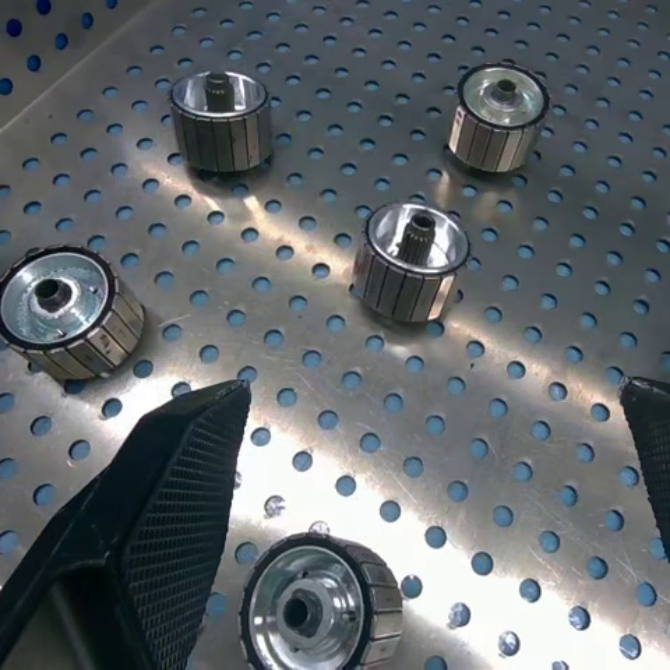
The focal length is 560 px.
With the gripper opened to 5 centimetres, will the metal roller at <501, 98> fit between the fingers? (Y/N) Y.
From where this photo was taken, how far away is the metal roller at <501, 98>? That's 22.5 centimetres.
